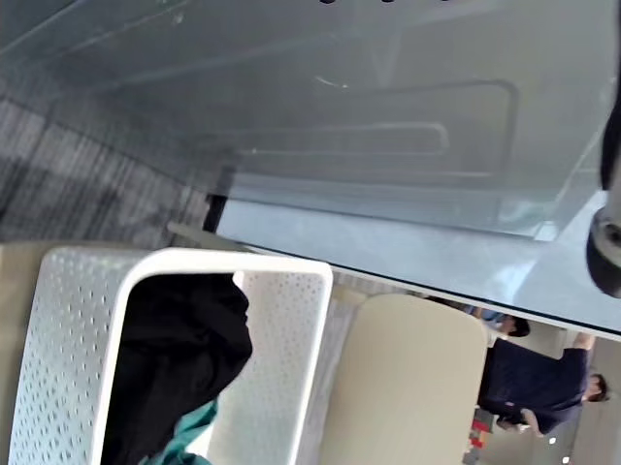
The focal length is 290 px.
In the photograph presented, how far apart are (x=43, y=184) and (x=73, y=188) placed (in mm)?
51

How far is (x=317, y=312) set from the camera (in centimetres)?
41.1

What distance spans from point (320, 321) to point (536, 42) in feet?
1.169

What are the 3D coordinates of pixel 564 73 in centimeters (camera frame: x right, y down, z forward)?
(15.4, -10.5, 18.3)

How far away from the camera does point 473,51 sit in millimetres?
188

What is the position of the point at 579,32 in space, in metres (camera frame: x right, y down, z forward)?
(0.143, -0.114, 0.158)

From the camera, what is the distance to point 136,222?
0.774 metres

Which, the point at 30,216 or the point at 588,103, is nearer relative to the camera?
the point at 588,103

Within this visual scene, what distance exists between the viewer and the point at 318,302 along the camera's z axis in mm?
411

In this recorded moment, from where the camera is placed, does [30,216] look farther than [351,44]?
Yes

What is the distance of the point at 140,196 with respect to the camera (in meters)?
0.763

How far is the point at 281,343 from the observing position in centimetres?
42.5

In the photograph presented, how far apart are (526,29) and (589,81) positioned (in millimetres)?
61

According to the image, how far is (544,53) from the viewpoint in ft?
0.572

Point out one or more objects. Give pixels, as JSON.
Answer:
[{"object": "basket", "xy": [194, 266]}, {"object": "person", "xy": [548, 383]}, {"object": "black garment", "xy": [183, 350]}]

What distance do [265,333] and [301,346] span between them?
59mm

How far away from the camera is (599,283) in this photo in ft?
0.509
